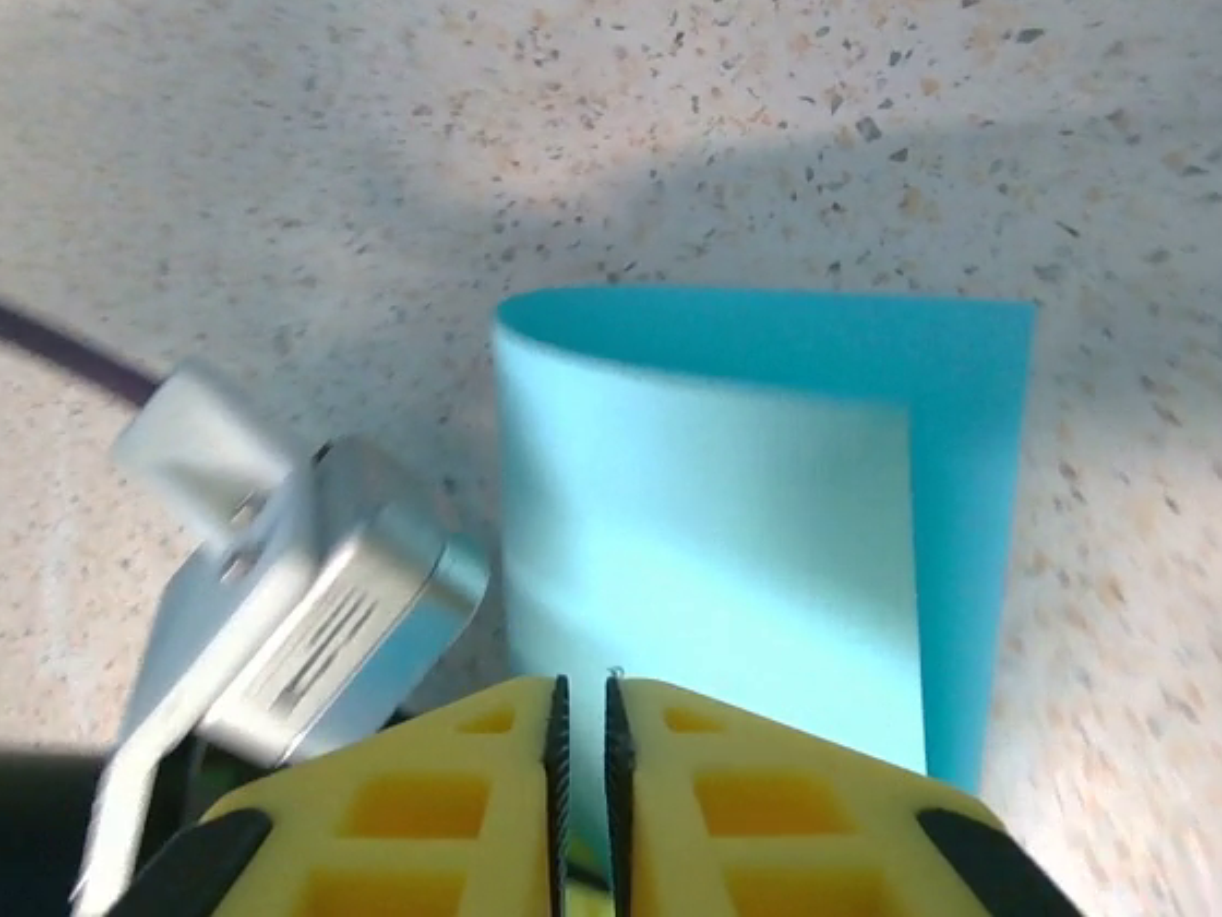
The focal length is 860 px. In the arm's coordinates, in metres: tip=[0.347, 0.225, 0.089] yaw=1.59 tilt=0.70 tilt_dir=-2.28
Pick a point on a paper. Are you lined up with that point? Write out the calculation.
Paper: pixel (719, 503)
Where the gripper would land, going straight down: (796, 589)
Error right in the picture: about -0.013 m
Error up in the picture: about 0.015 m
Picture right, in the arm's axes = (cos(yaw), sin(yaw)) = (cos(1.59), sin(1.59)) = (-0.019, 1.000)
Picture up, in the arm's axes = (-sin(yaw), cos(yaw)) = (-1.000, -0.019)
Move = error right * picture right + error up * picture up = -0.013 * (-0.019, 1.000) + 0.015 * (-1.000, -0.019) = (-0.015, -0.013) m
Goal = tip + move = (0.347, 0.225) + (-0.015, -0.013) = (0.332, 0.212) m
Length of the move = sqrt((-0.015)^2 + (-0.013)^2) = 0.01985 m
Lined up (within 0.02 m)? 0.01985 < 0.02, so yes
